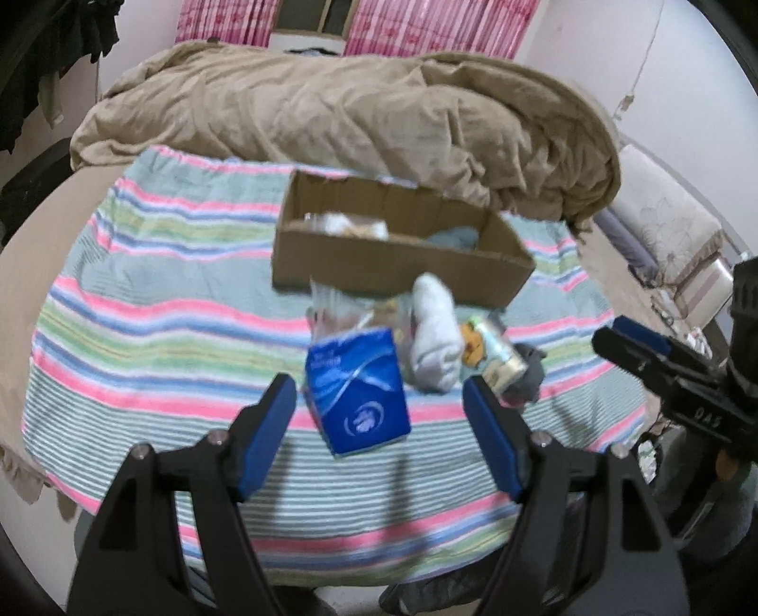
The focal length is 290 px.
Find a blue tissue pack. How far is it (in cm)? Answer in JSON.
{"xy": [356, 394], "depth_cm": 17.0}
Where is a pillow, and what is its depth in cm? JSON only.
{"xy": [604, 221], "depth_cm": 98.9}
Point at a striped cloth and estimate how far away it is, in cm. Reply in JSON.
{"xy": [164, 328], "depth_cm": 18.7}
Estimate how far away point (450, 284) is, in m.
0.269
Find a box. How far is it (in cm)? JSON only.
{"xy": [488, 276], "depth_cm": 26.7}
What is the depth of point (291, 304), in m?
0.241
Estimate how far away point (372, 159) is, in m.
0.422
